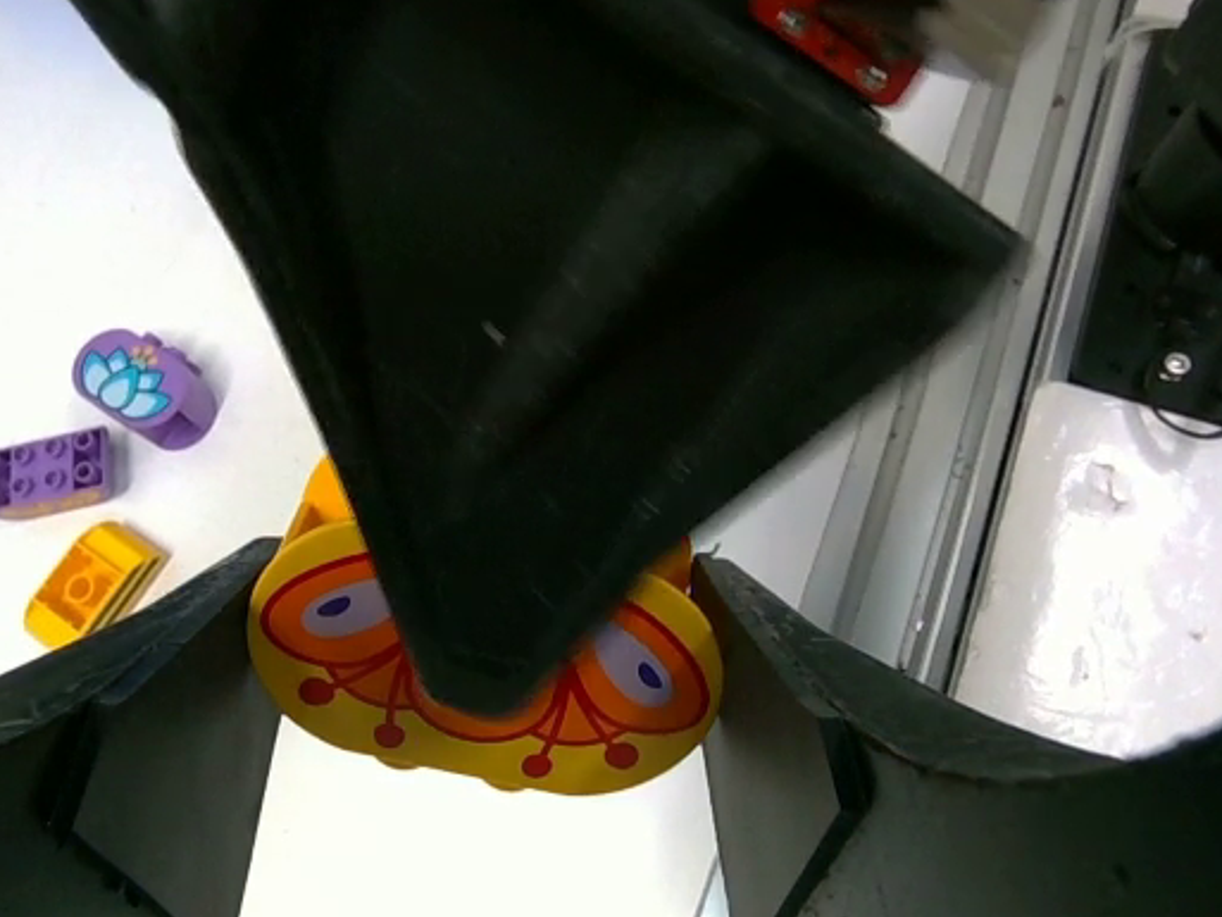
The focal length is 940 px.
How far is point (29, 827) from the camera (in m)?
0.069
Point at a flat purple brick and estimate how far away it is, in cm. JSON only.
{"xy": [46, 470], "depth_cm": 43.6}
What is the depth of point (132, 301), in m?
0.485
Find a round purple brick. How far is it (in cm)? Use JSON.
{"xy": [141, 387], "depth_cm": 43.0}
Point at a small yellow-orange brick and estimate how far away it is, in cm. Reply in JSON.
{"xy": [94, 582], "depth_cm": 41.3}
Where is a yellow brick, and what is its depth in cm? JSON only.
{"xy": [601, 710], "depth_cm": 12.4}
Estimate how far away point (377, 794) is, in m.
0.387
